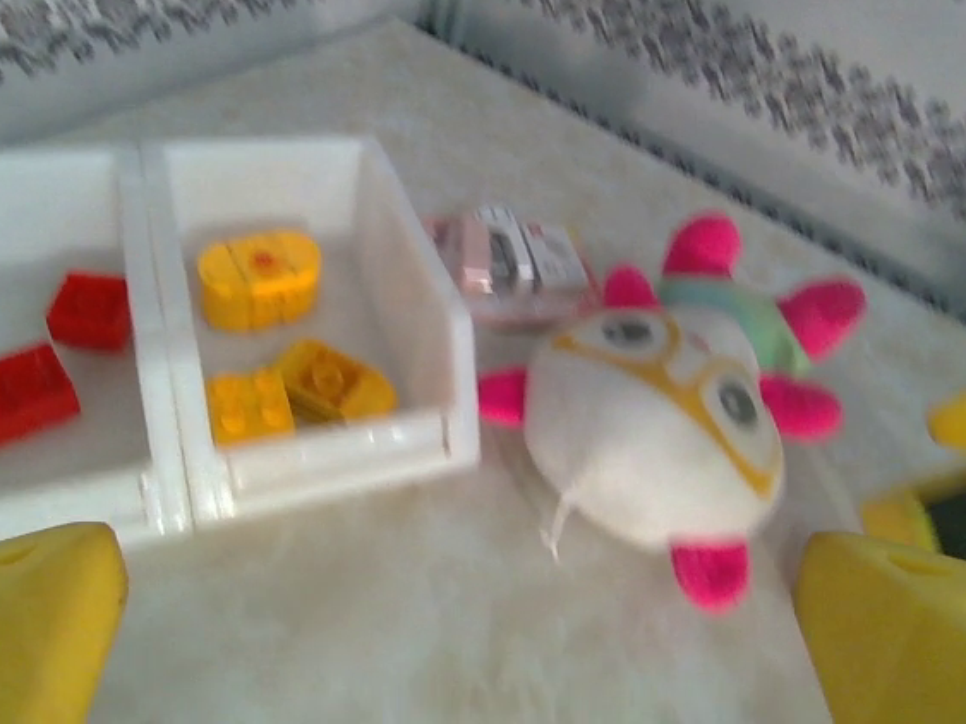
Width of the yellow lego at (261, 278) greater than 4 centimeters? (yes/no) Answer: Yes.
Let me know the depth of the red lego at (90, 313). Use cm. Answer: 31.8 centimeters.
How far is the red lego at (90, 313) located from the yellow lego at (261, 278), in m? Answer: 0.081 meters.
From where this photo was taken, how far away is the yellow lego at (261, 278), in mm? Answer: 340 millimeters.
